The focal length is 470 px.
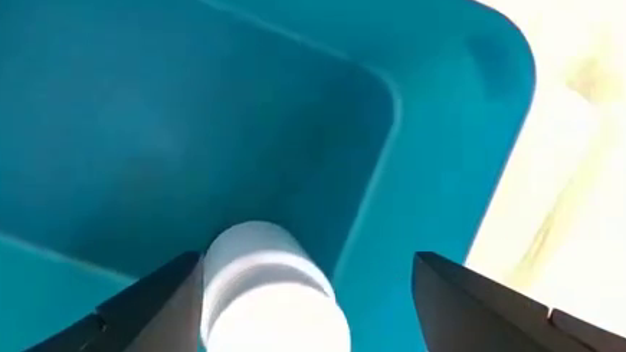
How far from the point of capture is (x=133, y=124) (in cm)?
16.8

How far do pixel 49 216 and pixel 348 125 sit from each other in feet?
0.387

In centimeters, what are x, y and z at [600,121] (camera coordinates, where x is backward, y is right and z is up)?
(-21.0, 12.2, 2.3)

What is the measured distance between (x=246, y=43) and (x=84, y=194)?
82 mm

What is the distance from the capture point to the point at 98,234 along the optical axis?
0.168 meters

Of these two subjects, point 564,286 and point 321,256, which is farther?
point 564,286

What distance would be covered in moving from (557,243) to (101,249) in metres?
0.190

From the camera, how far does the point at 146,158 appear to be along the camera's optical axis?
17.0 centimetres

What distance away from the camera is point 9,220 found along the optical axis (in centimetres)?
16.2

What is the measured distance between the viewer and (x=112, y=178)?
16.8 cm

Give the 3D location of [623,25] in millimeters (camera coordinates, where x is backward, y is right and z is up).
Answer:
(-209, 130, 63)

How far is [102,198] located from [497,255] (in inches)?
6.40

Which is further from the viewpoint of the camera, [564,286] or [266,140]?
[564,286]

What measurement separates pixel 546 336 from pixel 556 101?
162 mm

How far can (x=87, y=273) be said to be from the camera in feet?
0.553

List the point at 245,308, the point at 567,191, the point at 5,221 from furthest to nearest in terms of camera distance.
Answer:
the point at 567,191
the point at 5,221
the point at 245,308

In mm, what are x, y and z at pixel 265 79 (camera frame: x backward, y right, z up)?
(-177, -18, 36)

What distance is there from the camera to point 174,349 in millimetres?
78

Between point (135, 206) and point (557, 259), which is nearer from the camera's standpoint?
point (135, 206)

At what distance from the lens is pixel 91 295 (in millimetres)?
169

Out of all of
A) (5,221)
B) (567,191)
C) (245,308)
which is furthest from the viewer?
(567,191)

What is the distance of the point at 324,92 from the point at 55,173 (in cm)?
10.5

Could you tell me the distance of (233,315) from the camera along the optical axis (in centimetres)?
10.7
